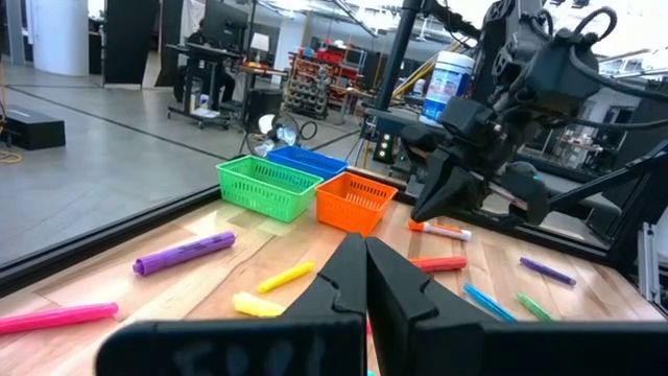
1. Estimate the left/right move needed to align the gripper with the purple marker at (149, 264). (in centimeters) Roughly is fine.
left by 17 centimeters
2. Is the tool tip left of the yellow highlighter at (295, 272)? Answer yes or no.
no
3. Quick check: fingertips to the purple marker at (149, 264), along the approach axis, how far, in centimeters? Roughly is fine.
around 15 centimeters
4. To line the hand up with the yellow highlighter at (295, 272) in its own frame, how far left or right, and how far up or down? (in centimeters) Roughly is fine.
left by 5 centimeters and down by 13 centimeters
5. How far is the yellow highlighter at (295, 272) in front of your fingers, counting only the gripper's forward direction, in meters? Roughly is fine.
around 0.18 meters
